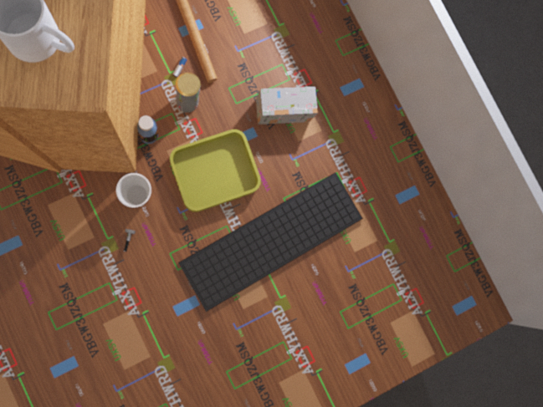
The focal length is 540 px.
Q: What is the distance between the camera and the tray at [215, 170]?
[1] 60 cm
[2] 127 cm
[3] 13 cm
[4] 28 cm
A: [2]
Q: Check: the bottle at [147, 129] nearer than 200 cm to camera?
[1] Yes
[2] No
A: [1]
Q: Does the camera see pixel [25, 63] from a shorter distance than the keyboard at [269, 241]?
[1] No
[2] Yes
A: [2]
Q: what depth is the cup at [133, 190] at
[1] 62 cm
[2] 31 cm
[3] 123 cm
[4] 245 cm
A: [3]
